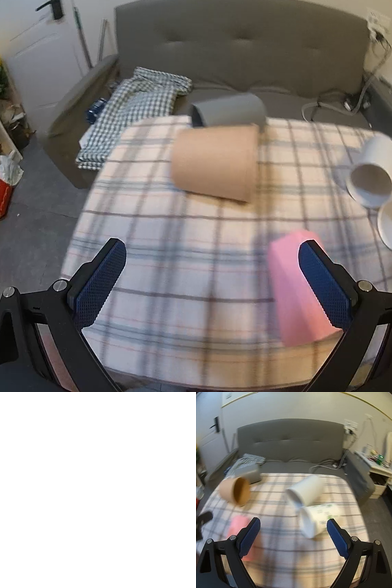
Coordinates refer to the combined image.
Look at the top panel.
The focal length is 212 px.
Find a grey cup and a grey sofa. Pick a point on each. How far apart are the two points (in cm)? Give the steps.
Grey cup: pixel (230, 111), depth ≈ 27.1 cm
Grey sofa: pixel (240, 49), depth ≈ 74.8 cm
Offset across the image ≈ 46.1 cm
Depth offset = 74.8 − 27.1 = 47.7 cm
Total distance = √(offset across the image² + depth offset²) = √(46.1² + 47.7²) = 66.3 cm
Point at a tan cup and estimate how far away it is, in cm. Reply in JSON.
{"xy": [216, 162], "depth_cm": 20.4}
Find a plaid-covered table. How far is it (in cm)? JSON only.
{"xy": [185, 255], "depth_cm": 21.1}
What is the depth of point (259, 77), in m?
0.818
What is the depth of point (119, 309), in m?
0.169
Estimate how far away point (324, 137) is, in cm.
33.5
